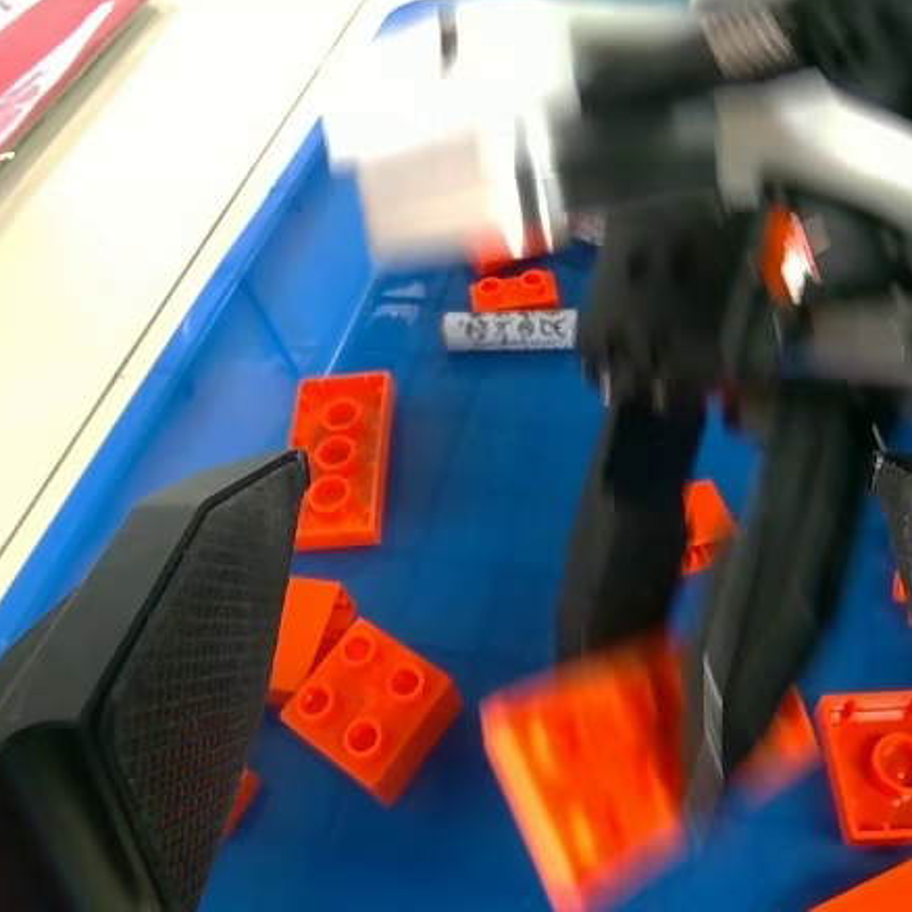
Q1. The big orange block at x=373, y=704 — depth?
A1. Its depth is about 0.192 metres.

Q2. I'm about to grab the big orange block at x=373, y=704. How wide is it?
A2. Around 0.033 metres across.

